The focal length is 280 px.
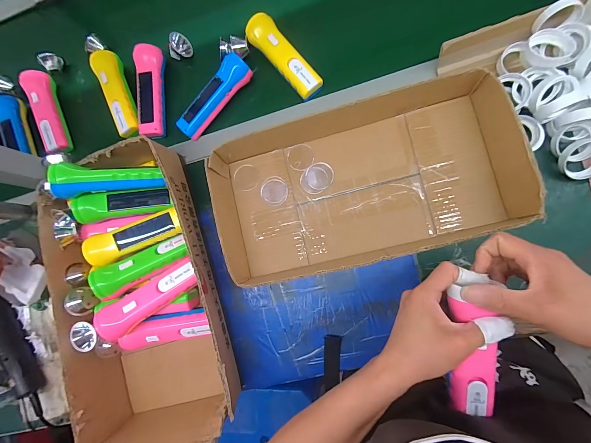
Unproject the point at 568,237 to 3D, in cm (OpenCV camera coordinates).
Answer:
(39.4, 2.4, 40.3)

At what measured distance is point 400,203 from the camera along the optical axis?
43.1cm

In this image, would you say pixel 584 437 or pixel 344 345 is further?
pixel 344 345

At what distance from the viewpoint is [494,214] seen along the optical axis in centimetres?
40.5

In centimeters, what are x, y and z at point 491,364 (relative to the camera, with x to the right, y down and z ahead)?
(20.6, 15.1, 29.3)

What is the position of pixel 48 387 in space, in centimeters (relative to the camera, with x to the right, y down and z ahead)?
(-45.4, 30.6, 51.4)

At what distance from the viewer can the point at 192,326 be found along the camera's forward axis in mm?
438

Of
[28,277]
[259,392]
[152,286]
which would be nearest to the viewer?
[152,286]

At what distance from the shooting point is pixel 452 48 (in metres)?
0.406

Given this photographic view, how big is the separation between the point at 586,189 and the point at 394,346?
369 millimetres

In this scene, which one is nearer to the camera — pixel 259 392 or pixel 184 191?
pixel 184 191

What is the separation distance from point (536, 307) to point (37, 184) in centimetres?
65.7

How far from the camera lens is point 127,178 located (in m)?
0.416

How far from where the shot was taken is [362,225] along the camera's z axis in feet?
1.441

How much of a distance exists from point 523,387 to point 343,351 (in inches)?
8.64

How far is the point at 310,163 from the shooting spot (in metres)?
0.459

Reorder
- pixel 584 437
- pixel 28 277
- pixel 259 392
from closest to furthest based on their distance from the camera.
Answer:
pixel 584 437
pixel 28 277
pixel 259 392

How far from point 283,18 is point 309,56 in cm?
14.1

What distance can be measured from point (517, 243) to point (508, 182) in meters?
0.151

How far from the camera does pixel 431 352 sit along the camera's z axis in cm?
26.8

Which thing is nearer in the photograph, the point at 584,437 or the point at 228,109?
the point at 584,437

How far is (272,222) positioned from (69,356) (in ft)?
1.164

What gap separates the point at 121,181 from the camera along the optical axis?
1.366 feet
